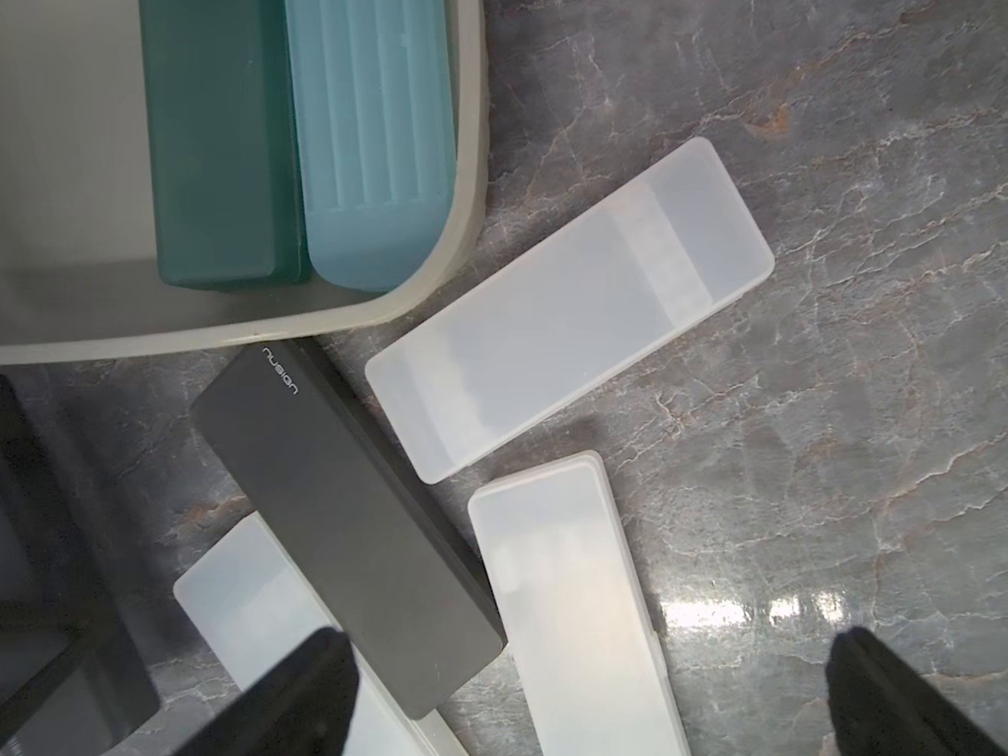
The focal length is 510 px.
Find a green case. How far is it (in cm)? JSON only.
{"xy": [212, 4], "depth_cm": 24.8}
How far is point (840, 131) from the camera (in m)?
0.243
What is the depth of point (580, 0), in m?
0.255
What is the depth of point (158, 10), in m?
0.251
